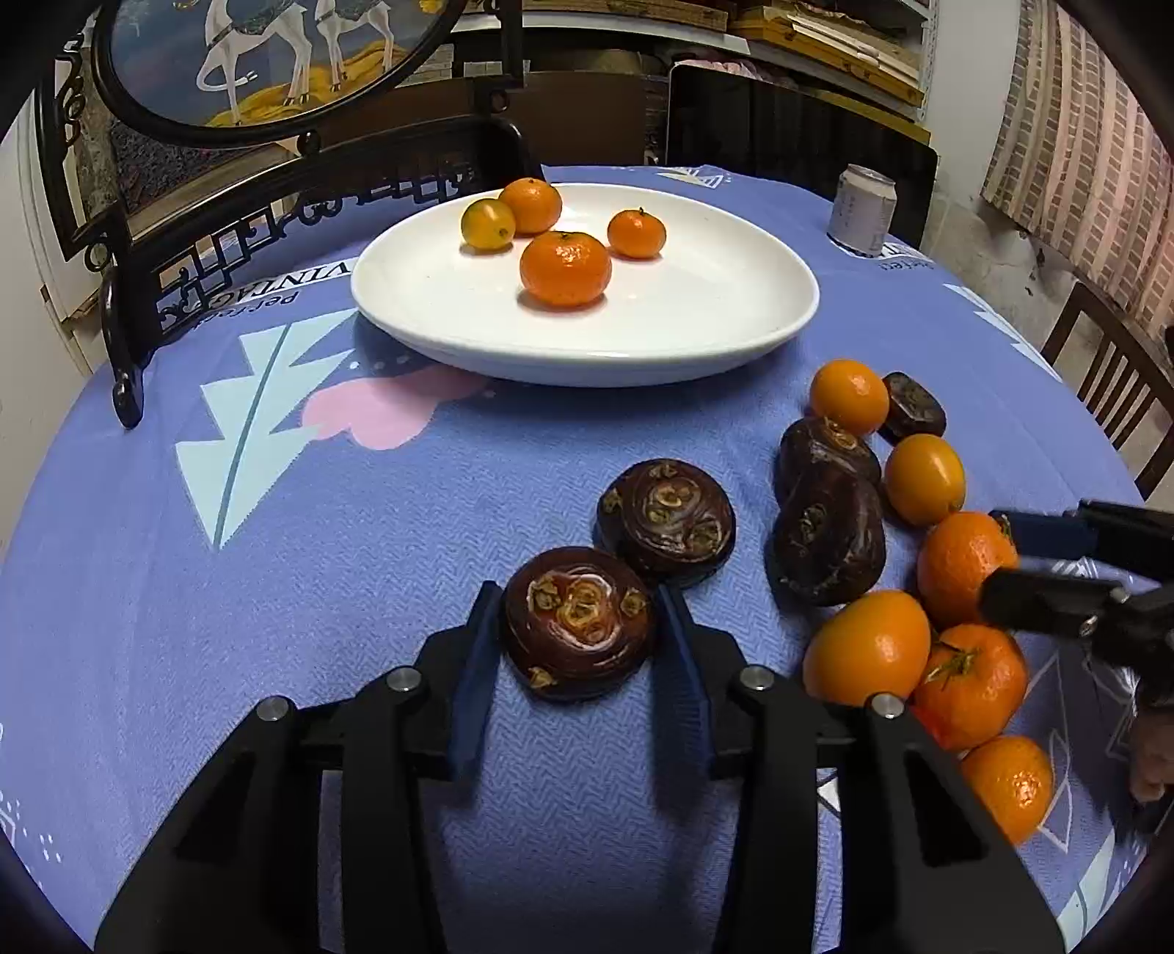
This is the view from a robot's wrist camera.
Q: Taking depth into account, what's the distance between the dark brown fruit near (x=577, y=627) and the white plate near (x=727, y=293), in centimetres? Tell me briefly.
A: 22.2 centimeters or so.
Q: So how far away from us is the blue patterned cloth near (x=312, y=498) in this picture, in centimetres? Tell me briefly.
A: Around 14.7 centimeters.
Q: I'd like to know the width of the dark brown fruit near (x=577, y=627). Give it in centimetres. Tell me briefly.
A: roughly 3.8 centimeters
